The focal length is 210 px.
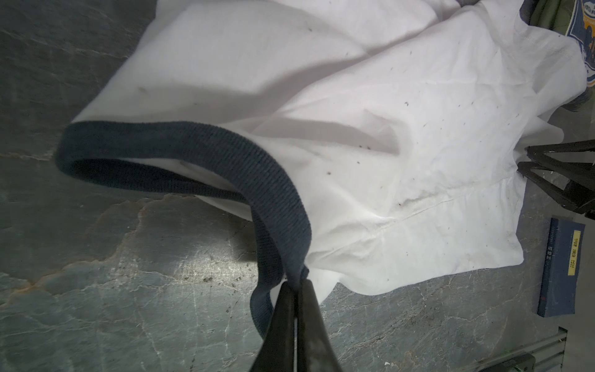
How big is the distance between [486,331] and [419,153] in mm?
325

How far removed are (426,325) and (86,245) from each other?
1.118 ft

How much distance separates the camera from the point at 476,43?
8.49 inches

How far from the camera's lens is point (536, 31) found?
299mm

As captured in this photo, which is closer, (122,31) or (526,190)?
(122,31)

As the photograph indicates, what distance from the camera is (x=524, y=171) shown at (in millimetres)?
308

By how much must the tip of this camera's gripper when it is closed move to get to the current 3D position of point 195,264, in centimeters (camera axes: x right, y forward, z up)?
(-7.0, 4.9, -0.4)

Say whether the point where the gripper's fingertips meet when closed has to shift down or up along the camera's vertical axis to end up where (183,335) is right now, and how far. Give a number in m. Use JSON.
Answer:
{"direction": "down", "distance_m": 0.050}

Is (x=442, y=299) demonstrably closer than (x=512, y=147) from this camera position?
Yes

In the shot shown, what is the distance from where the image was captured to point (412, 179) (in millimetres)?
208

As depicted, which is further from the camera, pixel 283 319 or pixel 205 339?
pixel 205 339

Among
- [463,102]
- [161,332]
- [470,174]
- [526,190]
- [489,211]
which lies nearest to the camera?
[161,332]

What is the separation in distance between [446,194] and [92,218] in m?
0.313

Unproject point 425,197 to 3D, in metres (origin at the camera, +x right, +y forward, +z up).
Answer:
(0.139, 0.222, -0.016)

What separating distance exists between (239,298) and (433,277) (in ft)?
0.759

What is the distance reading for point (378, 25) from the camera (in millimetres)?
157

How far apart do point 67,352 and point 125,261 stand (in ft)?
0.177

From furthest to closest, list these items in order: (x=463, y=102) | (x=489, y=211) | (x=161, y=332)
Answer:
(x=489, y=211), (x=463, y=102), (x=161, y=332)

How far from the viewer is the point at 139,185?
4.90 inches

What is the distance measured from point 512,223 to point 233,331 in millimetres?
428

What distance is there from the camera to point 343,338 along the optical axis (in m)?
0.203

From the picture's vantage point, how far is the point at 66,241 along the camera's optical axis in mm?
117

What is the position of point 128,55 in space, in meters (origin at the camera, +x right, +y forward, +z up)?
(-0.099, 0.123, 0.070)

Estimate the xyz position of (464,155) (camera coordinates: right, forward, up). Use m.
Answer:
(0.196, 0.242, 0.028)

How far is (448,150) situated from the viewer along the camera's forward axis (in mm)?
226

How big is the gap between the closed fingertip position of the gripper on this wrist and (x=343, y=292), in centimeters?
12.4

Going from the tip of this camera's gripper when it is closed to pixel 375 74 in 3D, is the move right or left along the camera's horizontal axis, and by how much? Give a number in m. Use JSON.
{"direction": "right", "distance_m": 0.058}
